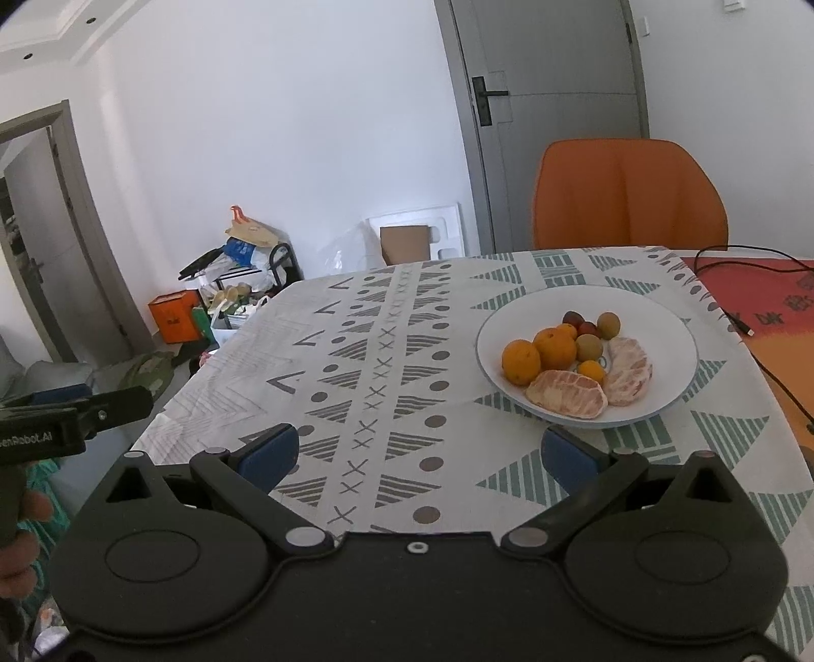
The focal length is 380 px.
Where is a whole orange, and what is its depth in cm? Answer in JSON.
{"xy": [521, 357], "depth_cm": 31.2}
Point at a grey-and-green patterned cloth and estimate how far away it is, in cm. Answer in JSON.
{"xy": [411, 442], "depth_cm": 30.7}
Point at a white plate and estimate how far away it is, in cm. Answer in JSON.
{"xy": [660, 332], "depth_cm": 31.4}
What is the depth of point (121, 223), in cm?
194.3
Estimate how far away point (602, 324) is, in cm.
35.0
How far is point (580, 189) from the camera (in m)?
0.715
